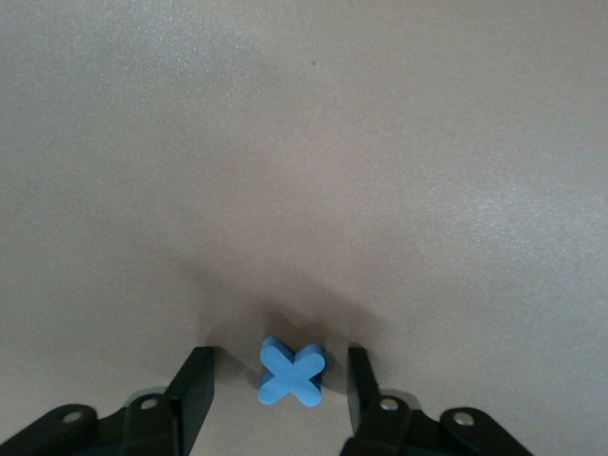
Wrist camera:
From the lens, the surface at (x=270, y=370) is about 14.5cm away.
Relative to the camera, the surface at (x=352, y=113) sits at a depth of 13.5cm.
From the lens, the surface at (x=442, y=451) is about 10.1cm away.
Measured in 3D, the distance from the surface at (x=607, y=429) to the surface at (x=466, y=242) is 9.4cm.
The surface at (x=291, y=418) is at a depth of 15.6cm.
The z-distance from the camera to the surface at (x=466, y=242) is 14.1cm.
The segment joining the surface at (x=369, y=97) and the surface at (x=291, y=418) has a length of 12.4cm.
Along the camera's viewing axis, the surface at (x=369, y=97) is 13.4cm out.
